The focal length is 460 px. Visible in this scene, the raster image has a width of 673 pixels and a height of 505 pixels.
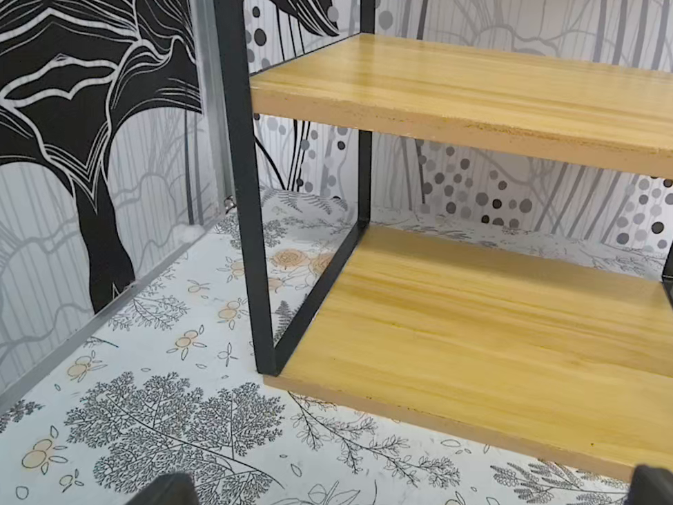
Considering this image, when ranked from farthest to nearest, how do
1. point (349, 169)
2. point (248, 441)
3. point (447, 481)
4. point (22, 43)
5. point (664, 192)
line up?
1. point (349, 169)
2. point (664, 192)
3. point (22, 43)
4. point (248, 441)
5. point (447, 481)

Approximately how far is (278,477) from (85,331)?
17.7 cm

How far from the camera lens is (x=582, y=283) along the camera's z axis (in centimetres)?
37.9

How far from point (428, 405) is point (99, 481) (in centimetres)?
17.3

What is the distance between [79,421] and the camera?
287 mm

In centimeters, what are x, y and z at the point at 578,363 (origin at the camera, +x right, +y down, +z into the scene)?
(16.6, 7.0, 30.1)

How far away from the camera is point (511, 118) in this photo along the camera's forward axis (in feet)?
0.616

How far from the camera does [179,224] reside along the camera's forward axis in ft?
1.698

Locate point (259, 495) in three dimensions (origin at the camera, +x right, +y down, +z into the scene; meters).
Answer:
(-0.036, 0.113, 0.248)

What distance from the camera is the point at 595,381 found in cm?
28.9

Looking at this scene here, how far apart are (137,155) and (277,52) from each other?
183 millimetres

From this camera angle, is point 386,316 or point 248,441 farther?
point 386,316

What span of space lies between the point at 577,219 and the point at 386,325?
27.1 centimetres

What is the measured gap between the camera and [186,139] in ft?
1.650

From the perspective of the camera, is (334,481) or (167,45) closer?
(334,481)

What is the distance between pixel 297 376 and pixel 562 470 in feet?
0.528

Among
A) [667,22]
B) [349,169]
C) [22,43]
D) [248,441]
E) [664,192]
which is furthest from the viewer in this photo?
[349,169]

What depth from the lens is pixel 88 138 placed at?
0.399m

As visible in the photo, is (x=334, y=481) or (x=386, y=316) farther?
(x=386, y=316)

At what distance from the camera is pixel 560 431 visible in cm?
26.0

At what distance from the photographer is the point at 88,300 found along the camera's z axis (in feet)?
1.400

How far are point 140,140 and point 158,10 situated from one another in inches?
4.39

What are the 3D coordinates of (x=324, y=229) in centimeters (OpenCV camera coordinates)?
(-0.8, -2.2, 46.4)
